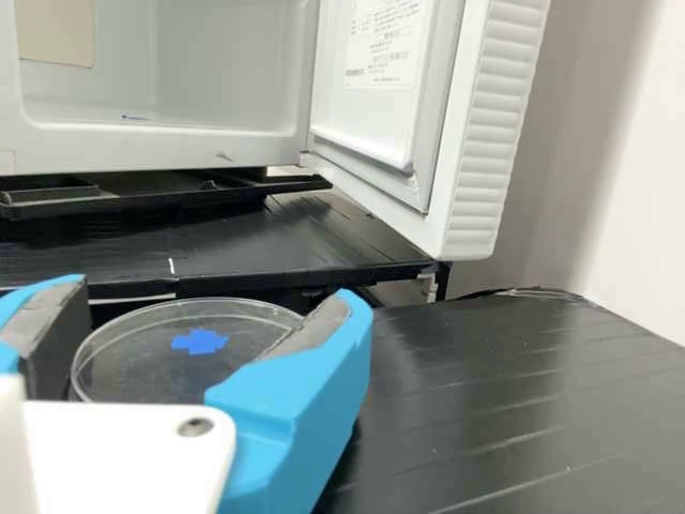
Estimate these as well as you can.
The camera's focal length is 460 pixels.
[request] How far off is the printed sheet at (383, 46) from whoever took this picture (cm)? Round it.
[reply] approx. 32 cm
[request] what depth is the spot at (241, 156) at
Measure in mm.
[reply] approx. 469 mm
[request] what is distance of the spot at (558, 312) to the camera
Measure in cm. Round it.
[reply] approx. 27 cm
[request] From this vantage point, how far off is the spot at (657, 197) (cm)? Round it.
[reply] approx. 26 cm
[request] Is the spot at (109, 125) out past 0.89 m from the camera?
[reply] no
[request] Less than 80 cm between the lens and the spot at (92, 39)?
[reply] yes
